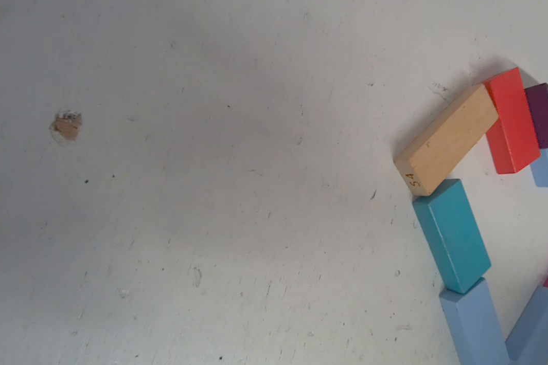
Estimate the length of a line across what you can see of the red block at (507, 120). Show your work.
True size ≈ 6.2 cm
Edges: (496, 76), (520, 170)
Size in the image = sqrt((520 - 496)^2 + (170 - 76)^2) = 97 px
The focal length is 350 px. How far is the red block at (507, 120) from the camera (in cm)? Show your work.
Depth = focal length * true size / size in the image = 350 * 6.2 / 97 = 22.4 cm
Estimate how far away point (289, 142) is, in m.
0.179
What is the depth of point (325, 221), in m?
0.187
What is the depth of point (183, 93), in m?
0.156
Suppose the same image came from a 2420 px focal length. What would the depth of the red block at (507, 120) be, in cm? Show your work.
Depth = focal length * true size / size in the image = 2420 * 6.2 / 97 = 154.7 cm
